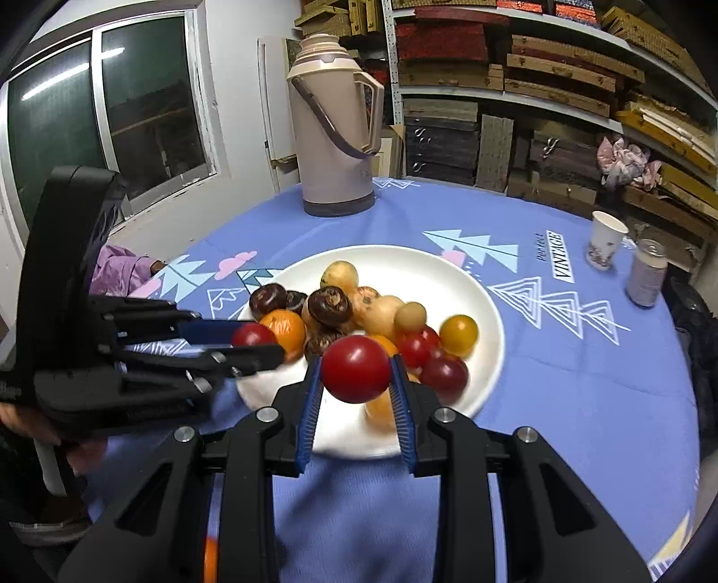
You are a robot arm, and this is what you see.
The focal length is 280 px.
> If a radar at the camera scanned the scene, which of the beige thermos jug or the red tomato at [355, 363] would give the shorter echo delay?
the red tomato
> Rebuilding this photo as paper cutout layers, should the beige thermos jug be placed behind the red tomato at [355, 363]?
yes
